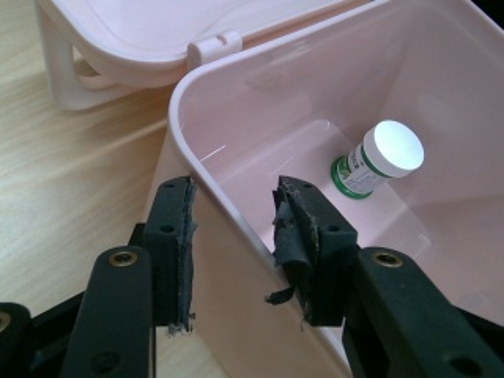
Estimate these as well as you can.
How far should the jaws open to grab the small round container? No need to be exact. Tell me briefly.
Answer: About 33 millimetres.
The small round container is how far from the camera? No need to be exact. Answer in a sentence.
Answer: I'd estimate 230 millimetres.
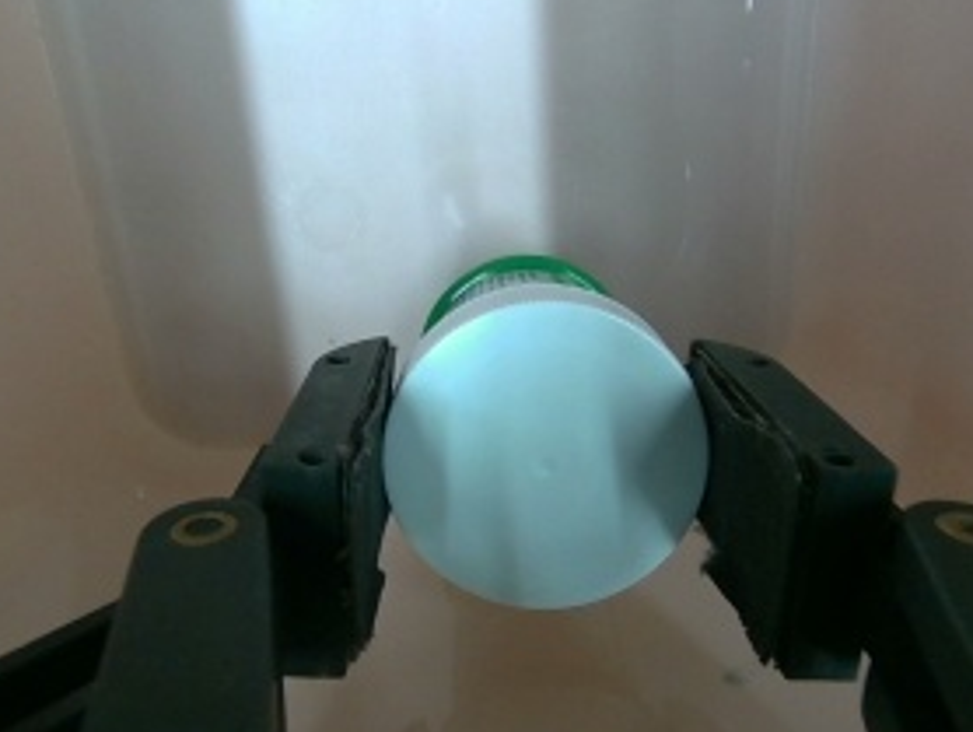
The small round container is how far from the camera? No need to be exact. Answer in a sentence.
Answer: I'd estimate 75 millimetres.
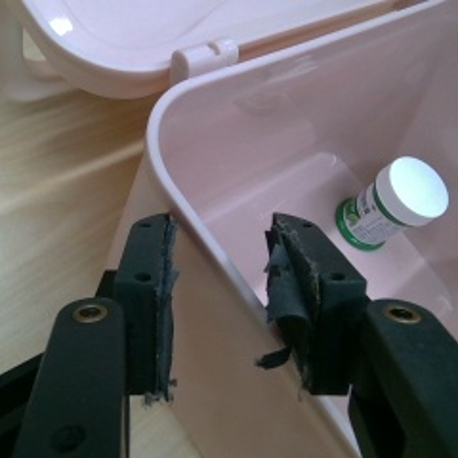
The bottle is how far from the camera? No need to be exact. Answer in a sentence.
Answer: I'd estimate 228 millimetres.
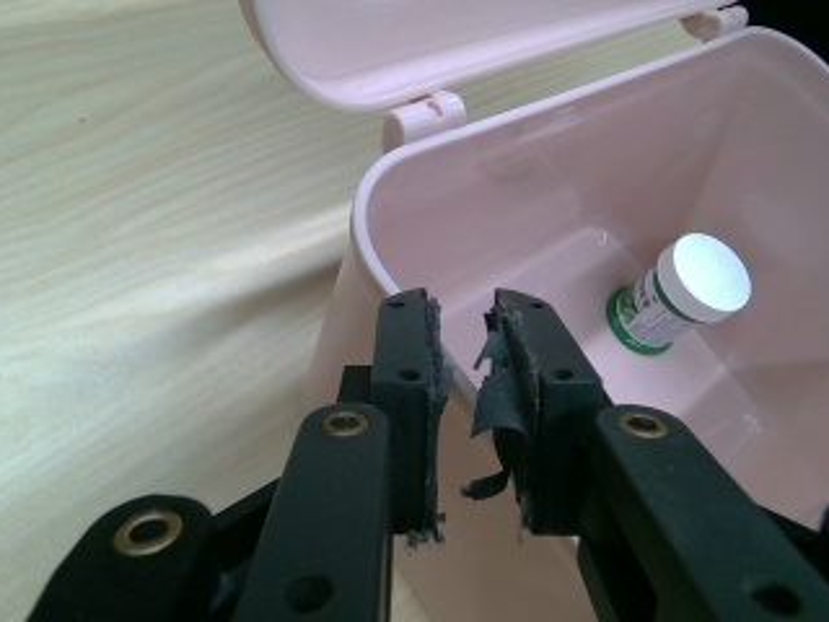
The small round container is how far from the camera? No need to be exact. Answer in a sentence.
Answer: I'd estimate 240 millimetres.
